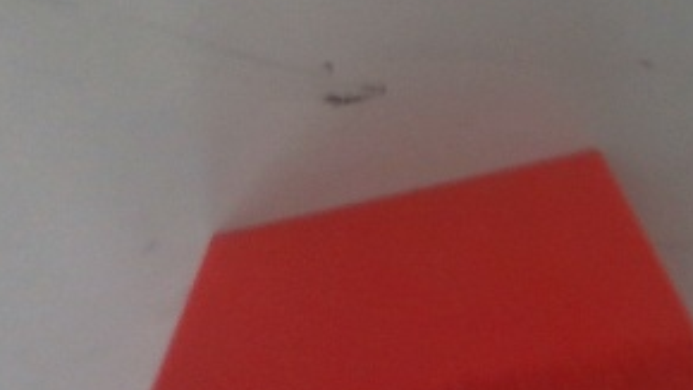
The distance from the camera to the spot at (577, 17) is 13.2 cm.
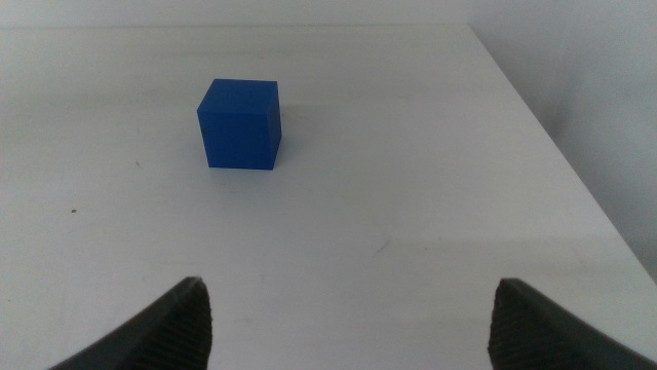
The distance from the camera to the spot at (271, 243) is 30.8 cm.
